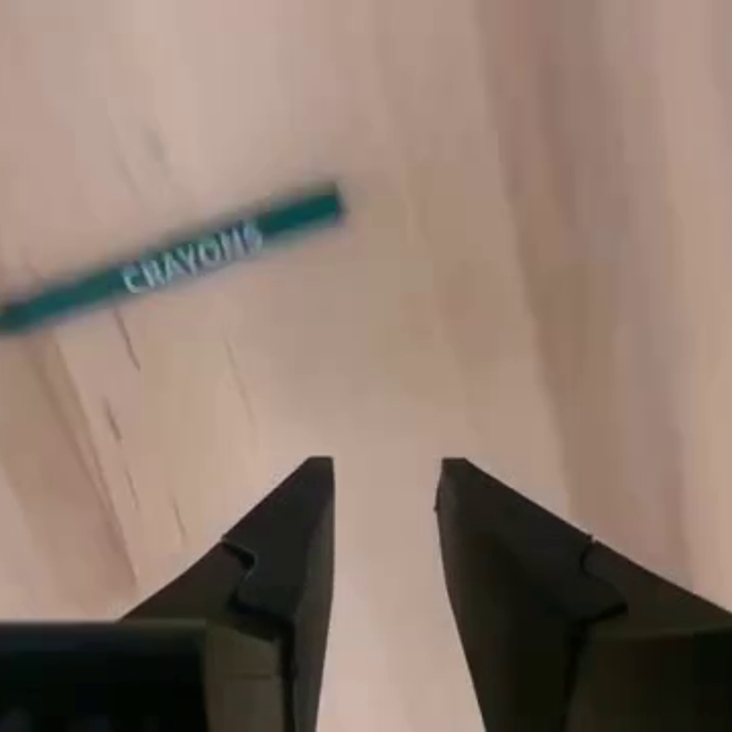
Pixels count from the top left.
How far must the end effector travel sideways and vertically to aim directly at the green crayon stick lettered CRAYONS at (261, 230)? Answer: Left: 2.5 centimeters, up: 3.4 centimeters
